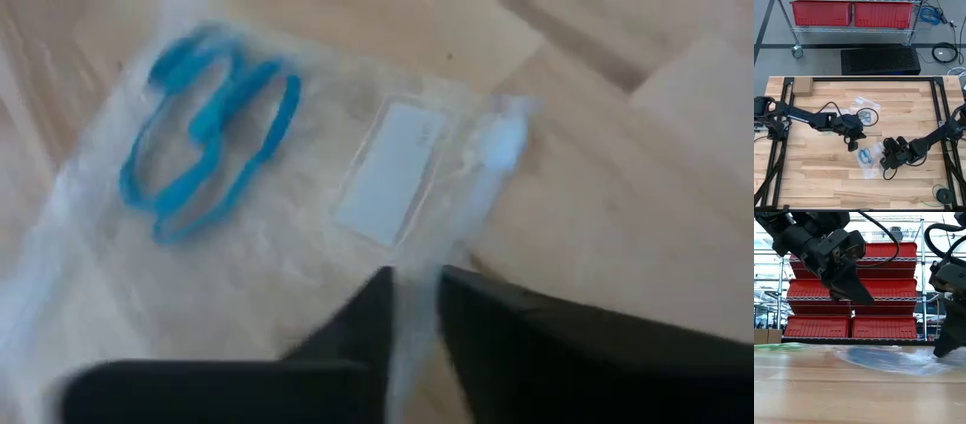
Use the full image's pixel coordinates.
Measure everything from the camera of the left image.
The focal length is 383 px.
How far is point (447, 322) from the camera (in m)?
0.091
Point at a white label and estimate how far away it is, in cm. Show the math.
Location: (388, 171)
Endpoints: (362, 235), (420, 109)
Size in the image = sqrt((420 - 362)^2 + (235 - 109)^2) = 139 px
Real size ≈ 4.7 cm
Depth = focal length * real size / size in the image = 383 * 4.7 / 139 = 13.0 cm
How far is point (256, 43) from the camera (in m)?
0.153
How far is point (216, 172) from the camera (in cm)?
14.2
